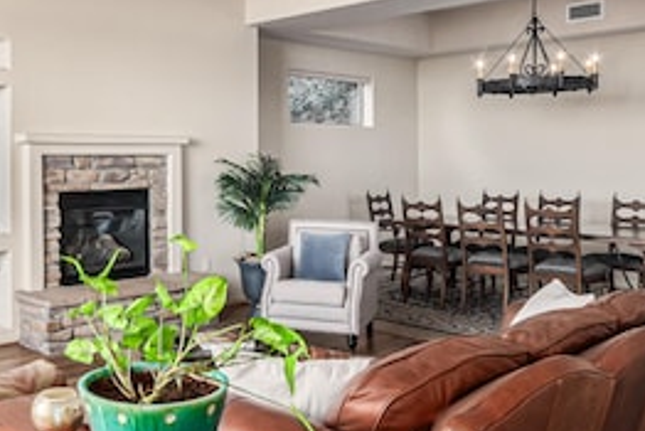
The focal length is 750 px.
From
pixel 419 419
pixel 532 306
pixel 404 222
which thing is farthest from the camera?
pixel 404 222

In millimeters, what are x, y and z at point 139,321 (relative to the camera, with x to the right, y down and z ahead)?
(-390, 225, 1564)

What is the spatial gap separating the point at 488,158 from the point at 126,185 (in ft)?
17.0

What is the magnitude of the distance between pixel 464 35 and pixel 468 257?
11.6 ft

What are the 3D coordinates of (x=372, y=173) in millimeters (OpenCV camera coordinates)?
(561, -540, 9723)

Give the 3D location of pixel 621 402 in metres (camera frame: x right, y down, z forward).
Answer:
(0.80, 0.52, 2.40)

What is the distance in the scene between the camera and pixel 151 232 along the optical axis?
635 cm

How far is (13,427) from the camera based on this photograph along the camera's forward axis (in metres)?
1.73

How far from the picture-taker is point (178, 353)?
1.54 metres

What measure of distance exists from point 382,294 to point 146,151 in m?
2.93

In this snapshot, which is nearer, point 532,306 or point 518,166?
point 532,306

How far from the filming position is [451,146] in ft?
33.3

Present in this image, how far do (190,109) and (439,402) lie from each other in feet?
17.0

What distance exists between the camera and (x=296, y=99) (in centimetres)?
879

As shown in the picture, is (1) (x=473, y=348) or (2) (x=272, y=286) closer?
(1) (x=473, y=348)

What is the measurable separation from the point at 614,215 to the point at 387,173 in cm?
301

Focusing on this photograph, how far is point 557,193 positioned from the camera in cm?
933

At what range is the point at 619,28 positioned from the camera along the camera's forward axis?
8.38 metres

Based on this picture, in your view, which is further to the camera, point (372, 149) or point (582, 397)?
point (372, 149)

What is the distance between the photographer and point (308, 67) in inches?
347

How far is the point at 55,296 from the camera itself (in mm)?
5251

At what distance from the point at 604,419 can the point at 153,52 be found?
4963 mm

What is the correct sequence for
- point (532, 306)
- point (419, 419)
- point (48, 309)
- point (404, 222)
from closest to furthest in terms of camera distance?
point (419, 419) → point (532, 306) → point (48, 309) → point (404, 222)
